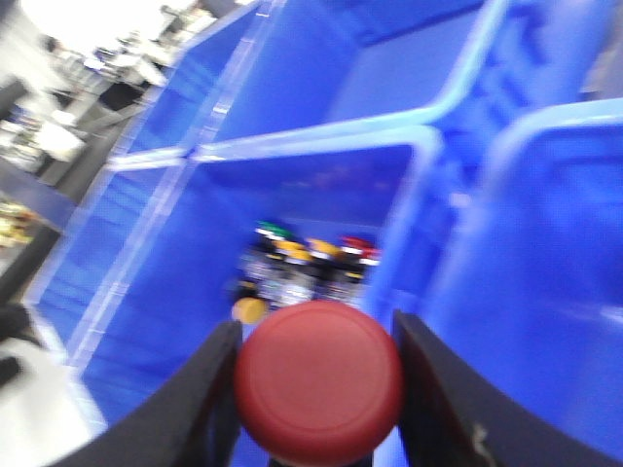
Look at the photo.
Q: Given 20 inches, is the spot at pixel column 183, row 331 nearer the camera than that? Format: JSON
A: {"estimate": false}
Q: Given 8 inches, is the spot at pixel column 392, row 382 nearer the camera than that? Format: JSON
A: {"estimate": true}
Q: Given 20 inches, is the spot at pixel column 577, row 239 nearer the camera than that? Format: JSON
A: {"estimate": true}
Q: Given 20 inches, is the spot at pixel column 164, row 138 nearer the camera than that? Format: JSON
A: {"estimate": false}
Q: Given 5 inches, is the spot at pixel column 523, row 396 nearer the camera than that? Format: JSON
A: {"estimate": false}
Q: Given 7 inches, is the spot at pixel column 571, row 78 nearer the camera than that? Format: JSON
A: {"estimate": false}
